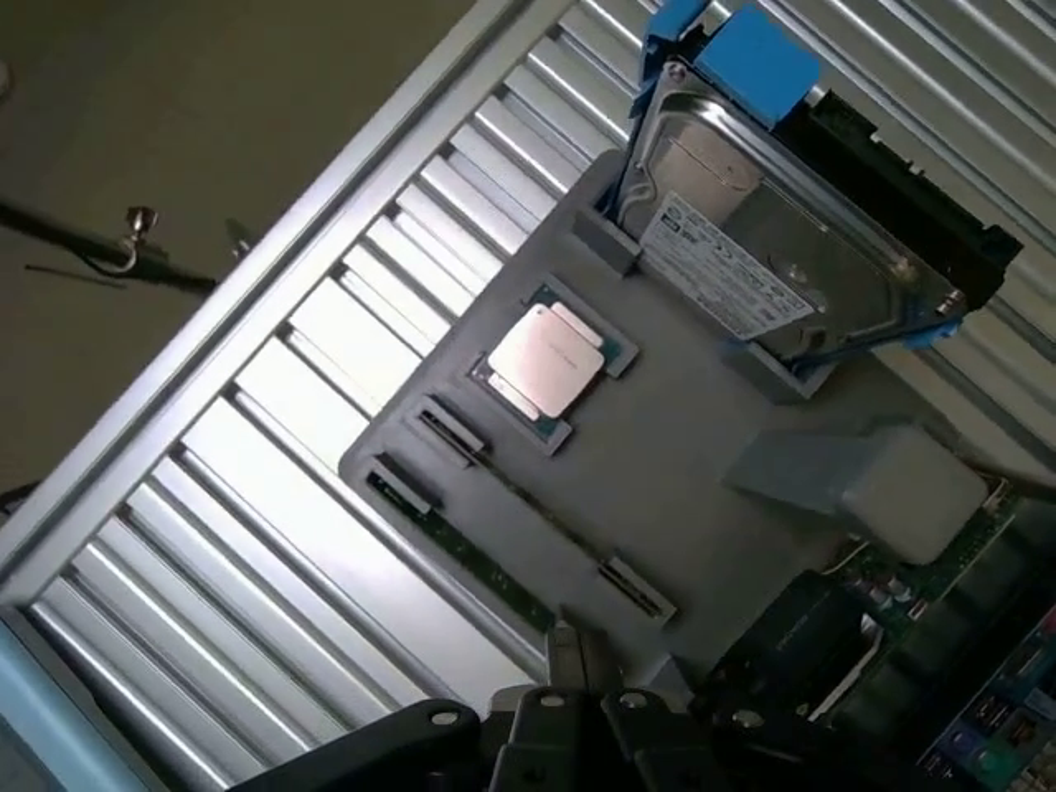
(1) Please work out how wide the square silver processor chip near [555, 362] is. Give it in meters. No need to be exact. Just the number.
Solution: 0.04
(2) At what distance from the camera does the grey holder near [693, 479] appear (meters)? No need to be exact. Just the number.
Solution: 0.30
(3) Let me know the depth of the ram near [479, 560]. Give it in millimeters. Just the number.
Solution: 296
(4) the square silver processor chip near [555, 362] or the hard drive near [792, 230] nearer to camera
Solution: hard drive
